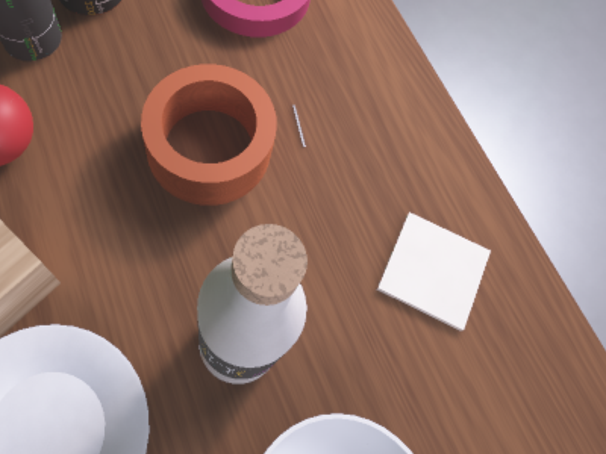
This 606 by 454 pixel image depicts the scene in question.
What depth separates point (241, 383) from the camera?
43.9cm

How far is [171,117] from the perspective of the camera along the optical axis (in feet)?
1.588

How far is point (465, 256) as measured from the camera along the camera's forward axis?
0.497 m

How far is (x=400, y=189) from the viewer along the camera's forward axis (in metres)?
0.514

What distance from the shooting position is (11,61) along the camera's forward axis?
49.6 centimetres

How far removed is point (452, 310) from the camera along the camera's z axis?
479 millimetres

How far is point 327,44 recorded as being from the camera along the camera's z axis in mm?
554

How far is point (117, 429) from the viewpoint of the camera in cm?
40.6

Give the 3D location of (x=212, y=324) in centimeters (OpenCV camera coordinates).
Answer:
(-4.7, 5.0, 29.9)

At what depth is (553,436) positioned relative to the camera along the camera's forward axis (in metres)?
0.465
